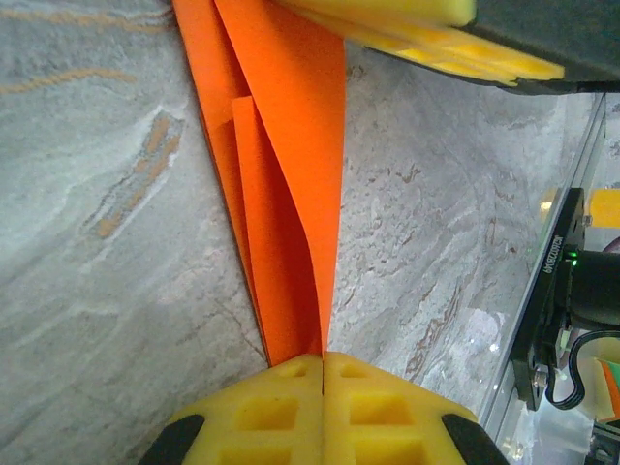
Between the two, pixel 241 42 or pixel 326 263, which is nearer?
pixel 241 42

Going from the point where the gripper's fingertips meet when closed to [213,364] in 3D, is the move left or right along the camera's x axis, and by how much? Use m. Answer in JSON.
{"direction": "left", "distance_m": 0.022}

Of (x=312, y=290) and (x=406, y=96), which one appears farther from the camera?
(x=406, y=96)

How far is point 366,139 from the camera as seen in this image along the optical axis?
0.109 meters

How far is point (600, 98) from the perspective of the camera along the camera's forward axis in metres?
0.445

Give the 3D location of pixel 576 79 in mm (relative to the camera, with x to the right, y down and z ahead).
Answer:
(47, -28, 68)

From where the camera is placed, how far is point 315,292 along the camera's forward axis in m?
0.091

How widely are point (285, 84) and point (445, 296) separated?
0.115 m

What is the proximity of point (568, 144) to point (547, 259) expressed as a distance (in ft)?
0.360

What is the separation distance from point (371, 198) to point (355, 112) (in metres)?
0.025

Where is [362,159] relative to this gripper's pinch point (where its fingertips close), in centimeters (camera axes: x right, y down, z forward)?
(1.2, -5.6, 1.6)

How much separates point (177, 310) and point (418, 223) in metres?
0.092

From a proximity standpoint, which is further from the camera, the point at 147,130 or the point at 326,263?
the point at 326,263

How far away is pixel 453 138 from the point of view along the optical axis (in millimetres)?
152

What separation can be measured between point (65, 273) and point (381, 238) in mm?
86

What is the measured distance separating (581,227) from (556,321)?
128mm

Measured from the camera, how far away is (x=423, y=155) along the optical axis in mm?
135

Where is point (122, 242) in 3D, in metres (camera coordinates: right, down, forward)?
(-0.031, 0.002, 0.062)

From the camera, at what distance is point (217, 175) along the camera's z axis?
0.074m

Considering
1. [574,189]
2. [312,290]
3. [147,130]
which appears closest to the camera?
[147,130]

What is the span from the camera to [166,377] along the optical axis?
70mm

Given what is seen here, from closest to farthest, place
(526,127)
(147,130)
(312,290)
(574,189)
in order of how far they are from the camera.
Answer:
(147,130) → (312,290) → (526,127) → (574,189)

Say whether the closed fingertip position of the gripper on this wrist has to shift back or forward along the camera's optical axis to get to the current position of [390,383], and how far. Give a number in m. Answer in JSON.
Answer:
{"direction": "back", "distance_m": 0.019}

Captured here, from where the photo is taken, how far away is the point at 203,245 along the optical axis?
0.073 m

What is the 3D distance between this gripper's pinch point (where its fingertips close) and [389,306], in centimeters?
4.2

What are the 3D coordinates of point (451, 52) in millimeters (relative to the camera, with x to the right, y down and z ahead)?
(27, -35, 74)

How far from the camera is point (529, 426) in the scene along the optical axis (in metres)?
0.288
